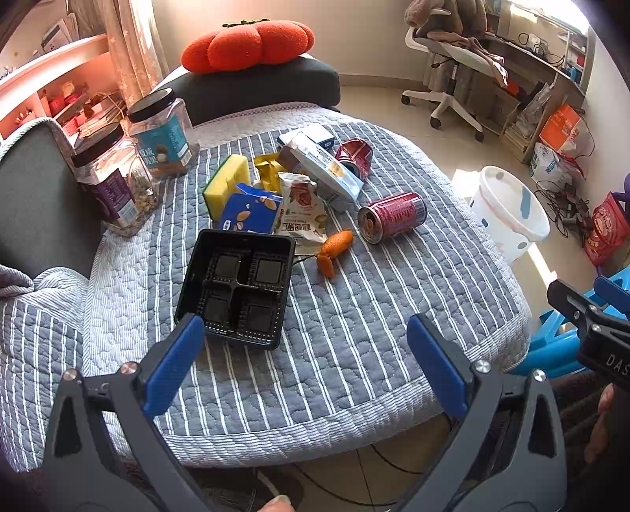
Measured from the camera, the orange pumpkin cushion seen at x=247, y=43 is 382 mm away.
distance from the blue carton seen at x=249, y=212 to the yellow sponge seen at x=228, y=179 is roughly 59 mm
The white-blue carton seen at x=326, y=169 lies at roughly 307 mm from the camera.
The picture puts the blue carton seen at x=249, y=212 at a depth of 290 mm.
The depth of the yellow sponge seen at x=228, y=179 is 301 mm.
